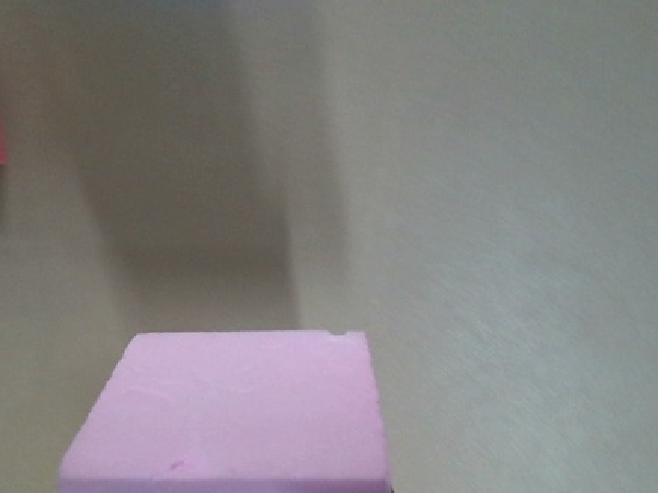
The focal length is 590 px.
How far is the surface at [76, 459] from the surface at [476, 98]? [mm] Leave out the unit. 187
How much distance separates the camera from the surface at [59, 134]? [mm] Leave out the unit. 236
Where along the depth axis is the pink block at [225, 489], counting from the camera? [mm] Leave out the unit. 104
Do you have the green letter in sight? no
